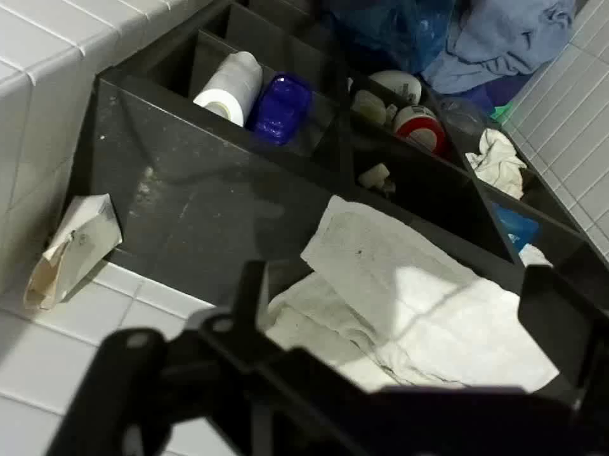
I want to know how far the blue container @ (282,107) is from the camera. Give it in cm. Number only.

71.3

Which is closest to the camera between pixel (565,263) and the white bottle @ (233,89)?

white bottle @ (233,89)

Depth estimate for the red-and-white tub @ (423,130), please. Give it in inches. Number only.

35.8

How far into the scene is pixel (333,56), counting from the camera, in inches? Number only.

40.2

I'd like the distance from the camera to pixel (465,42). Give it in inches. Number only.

45.7

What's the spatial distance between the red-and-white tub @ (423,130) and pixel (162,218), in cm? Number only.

59.3

